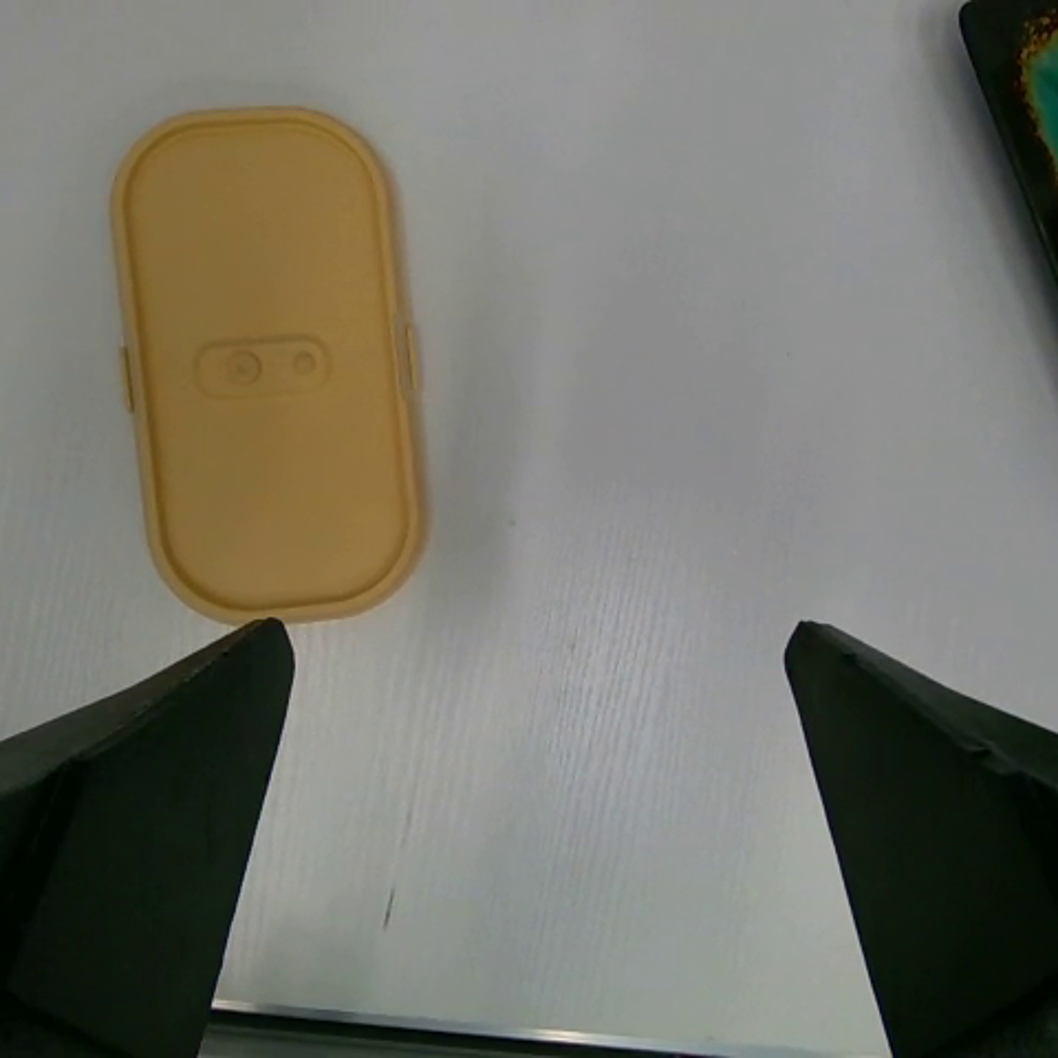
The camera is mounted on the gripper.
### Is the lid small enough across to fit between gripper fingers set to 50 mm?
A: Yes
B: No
B

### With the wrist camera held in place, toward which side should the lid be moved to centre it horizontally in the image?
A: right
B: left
A

